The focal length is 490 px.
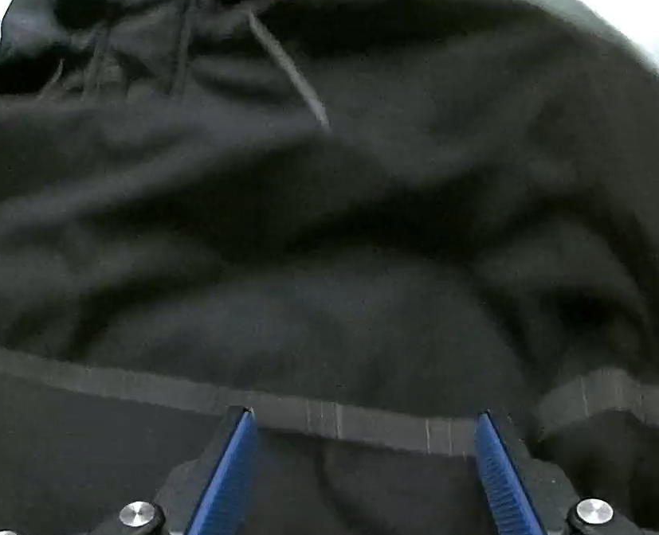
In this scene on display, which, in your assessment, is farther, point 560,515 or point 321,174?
point 321,174

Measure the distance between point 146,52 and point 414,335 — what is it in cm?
19.6

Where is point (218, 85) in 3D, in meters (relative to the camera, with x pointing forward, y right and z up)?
(0.221, -0.054, 0.087)

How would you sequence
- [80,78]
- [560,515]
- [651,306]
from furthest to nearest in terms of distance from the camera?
[80,78], [651,306], [560,515]

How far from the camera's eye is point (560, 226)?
0.17 meters

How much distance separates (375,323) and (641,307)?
0.325 feet

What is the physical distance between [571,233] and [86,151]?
0.695 ft

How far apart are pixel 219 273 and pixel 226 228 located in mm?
18

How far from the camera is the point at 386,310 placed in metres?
0.17

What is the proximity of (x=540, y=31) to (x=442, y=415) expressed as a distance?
0.18 m

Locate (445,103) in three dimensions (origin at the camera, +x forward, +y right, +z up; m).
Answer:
(0.197, 0.048, 0.070)

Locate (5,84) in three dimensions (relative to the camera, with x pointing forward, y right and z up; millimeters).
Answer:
(243, -203, 115)

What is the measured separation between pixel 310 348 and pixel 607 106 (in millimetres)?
164

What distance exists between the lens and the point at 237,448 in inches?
4.07

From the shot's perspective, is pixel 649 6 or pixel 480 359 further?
pixel 649 6

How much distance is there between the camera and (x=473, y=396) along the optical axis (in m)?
0.16

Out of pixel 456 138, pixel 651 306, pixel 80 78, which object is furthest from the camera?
pixel 80 78

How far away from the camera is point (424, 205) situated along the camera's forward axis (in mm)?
181

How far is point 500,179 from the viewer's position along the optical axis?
179mm

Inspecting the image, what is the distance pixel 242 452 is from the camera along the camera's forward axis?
0.347 feet

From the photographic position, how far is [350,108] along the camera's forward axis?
0.20m

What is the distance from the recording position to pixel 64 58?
0.23 metres
